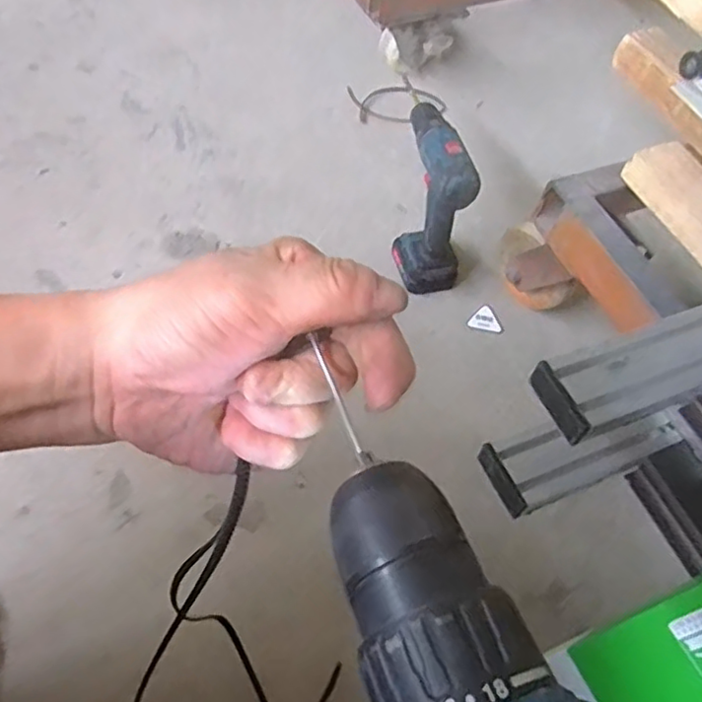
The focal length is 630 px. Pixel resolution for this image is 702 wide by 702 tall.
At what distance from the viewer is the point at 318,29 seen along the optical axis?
124.3 centimetres

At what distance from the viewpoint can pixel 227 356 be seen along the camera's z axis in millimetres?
221

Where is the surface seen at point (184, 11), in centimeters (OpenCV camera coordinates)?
(-32.8, -67.0, 125.0)

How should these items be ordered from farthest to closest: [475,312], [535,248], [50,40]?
[50,40]
[475,312]
[535,248]

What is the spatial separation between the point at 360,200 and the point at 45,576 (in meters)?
0.643

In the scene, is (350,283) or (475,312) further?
(475,312)

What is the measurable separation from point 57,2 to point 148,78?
0.330 metres

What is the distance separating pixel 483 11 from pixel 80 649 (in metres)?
1.226

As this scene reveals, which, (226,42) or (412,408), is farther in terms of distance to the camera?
(226,42)

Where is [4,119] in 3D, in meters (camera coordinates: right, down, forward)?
(-0.549, -0.366, 1.003)

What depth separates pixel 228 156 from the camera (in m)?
1.006

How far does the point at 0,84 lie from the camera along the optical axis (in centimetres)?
107.0

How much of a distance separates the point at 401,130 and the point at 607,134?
14.54 inches

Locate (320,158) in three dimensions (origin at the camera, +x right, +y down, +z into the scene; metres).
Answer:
(-0.048, -0.310, 1.020)

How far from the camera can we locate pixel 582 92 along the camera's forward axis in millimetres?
1166

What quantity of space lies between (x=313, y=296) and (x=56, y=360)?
102mm

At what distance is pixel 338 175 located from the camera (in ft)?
3.256

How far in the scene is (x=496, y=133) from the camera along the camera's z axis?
1138 millimetres

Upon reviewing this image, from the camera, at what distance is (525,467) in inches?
16.87

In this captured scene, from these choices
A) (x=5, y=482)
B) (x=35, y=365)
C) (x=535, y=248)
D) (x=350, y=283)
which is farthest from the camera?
(x=535, y=248)

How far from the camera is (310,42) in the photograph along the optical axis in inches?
48.10

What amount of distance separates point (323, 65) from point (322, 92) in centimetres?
8.3

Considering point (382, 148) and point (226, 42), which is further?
point (226, 42)
